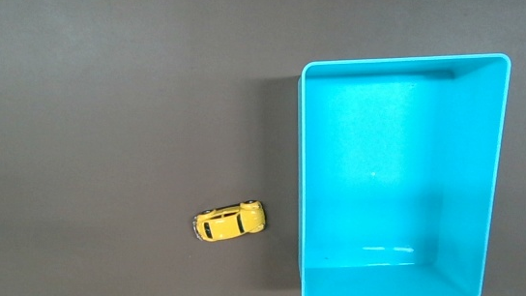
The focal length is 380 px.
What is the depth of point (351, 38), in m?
0.522
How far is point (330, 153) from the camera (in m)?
0.560
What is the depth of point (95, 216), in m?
0.597
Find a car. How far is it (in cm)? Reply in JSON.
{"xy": [235, 221], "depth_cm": 55.8}
